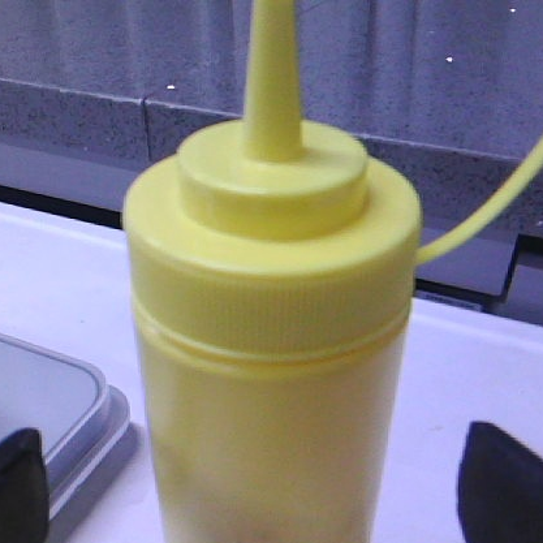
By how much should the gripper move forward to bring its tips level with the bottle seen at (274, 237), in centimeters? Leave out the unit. 1.4
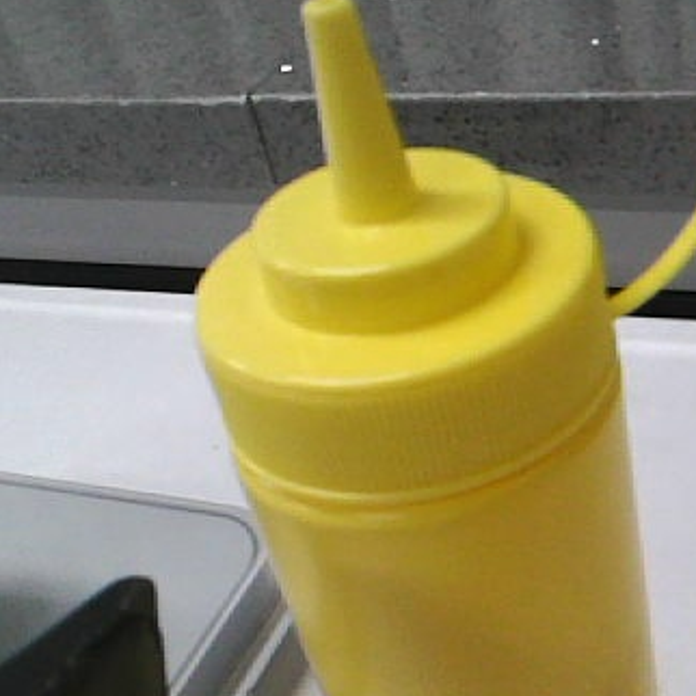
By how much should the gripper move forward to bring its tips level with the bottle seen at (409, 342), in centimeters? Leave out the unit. 3.4
